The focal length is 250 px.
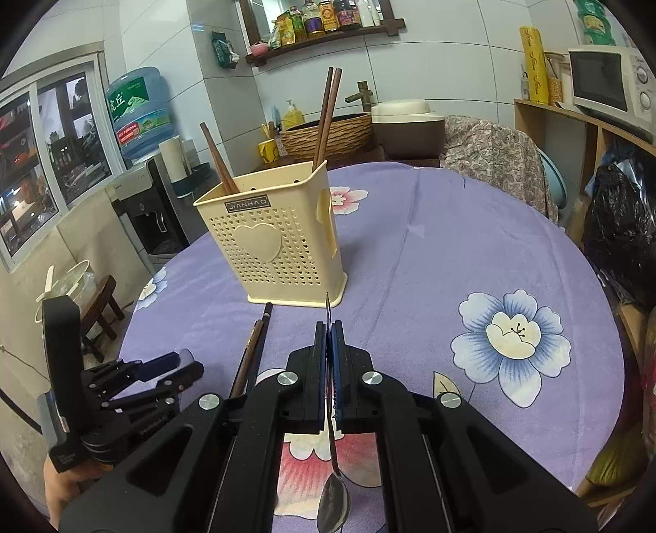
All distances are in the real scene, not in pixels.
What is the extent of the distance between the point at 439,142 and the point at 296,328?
698 millimetres

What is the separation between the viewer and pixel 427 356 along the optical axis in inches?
8.47

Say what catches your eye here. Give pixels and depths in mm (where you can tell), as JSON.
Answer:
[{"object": "metal spoon", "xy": [334, 504]}, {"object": "cream perforated utensil holder", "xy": [279, 242], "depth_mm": 249}]

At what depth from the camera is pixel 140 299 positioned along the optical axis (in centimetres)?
40.5

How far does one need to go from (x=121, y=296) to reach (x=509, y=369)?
1308mm

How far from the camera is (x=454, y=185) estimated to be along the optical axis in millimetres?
469

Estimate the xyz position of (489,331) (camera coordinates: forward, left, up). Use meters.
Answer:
(0.214, -0.164, -0.068)

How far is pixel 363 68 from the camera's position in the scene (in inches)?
35.15

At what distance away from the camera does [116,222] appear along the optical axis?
0.83 m

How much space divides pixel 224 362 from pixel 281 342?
0.07m

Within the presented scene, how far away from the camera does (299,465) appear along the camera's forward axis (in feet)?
0.52

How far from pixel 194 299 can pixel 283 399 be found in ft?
1.16

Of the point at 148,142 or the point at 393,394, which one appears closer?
the point at 393,394

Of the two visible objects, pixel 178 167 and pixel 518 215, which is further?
pixel 178 167

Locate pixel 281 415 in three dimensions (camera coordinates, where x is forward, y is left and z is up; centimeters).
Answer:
(6.7, 1.4, -4.7)

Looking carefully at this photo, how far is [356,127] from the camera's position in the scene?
76.6 centimetres

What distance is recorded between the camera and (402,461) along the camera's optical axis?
0.04m

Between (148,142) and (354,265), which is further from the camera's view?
(148,142)
